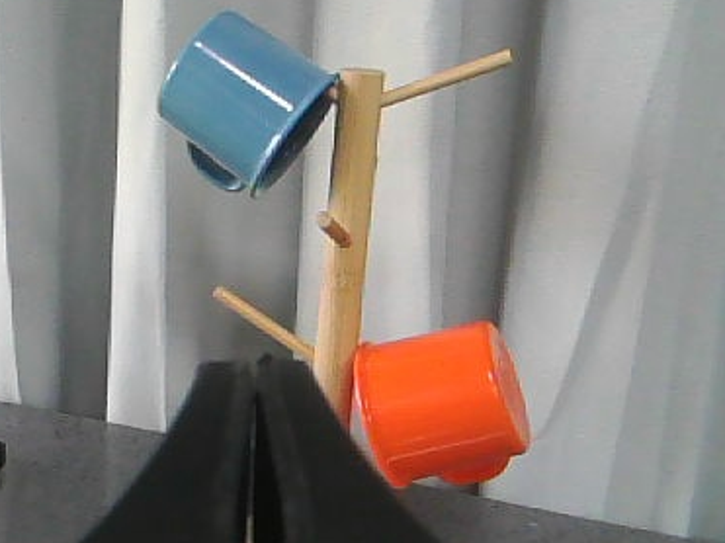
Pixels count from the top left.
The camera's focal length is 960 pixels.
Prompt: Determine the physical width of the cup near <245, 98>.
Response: It's about 0.076 meters across.

